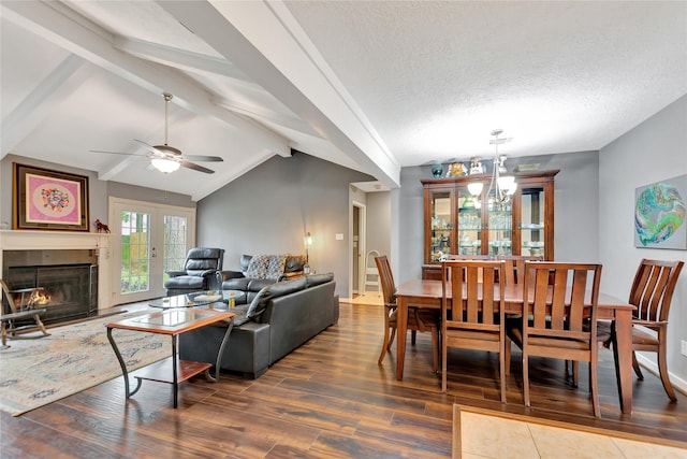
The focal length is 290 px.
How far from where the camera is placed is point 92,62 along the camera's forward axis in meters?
3.12

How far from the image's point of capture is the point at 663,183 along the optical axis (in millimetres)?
2764

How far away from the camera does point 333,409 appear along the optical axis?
2162mm

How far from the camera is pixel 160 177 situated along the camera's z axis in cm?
607

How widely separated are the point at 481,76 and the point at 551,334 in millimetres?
2063

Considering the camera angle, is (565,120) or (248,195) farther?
(248,195)

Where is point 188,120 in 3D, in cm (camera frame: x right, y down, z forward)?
(-257, -179, 484)

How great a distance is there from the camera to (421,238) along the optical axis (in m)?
4.96

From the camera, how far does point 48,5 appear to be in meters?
2.48

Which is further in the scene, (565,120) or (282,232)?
(282,232)

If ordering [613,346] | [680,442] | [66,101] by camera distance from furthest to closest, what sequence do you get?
1. [66,101]
2. [613,346]
3. [680,442]

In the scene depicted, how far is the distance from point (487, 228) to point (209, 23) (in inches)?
166

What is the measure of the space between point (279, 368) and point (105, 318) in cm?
357

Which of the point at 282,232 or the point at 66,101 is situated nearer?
the point at 66,101

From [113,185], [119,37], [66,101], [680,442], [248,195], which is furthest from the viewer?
[248,195]

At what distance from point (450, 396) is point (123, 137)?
227 inches

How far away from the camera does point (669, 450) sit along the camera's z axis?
69.7 inches

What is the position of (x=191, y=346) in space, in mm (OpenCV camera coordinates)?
(-1427, 1099, 2750)

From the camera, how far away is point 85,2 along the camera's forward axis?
2469 mm

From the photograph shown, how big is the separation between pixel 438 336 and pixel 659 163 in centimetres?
275

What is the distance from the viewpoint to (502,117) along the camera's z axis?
304cm

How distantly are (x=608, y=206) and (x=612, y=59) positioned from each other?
2.51 meters

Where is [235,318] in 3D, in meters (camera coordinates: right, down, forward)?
(-1.03, 0.85, 2.80)
